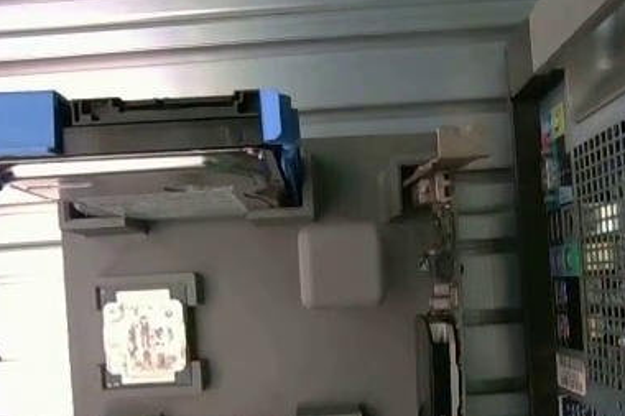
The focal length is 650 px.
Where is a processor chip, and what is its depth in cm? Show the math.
Location: (145, 321)
Edge pixels: (142, 291), (148, 384)
Size in the image = √((148 - 142)² + (384 - 291)²) = 93 px
Actual size ≈ 5.0 cm
Depth = focal length · actual size / size in the image = 650 · 5.0 / 93 = 34.9 cm
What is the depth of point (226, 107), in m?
0.209
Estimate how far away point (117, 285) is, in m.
0.345
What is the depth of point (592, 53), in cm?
29.1
